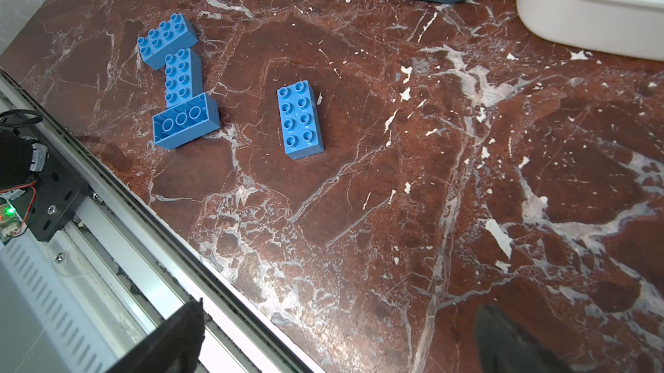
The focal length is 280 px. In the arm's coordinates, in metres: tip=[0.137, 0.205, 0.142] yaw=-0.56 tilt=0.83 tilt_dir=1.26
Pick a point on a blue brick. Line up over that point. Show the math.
Blue brick: at (303, 143)
Where the gripper would land: (375, 282)
Error right in the picture ≈ -0.056 m
Error up in the picture ≈ 0.109 m
Picture right, in the arm's axes = (cos(yaw), sin(yaw)) = (cos(-0.56), sin(-0.56)) = (0.847, -0.531)
Picture up, in the arm's axes = (-sin(yaw), cos(yaw)) = (0.531, 0.847)
Move = error right × picture right + error up × picture up = -0.056 × (0.847, -0.531) + 0.109 × (0.531, 0.847) = (0.010, 0.122) m
Goal = tip + move = (0.137, 0.205) + (0.010, 0.122) = (0.147, 0.327) m
Distance to move = √(0.010² + 0.122²) = 0.122 m
Lined up already (within 0.02 m)? 0.122 ≥ 0.02, so no
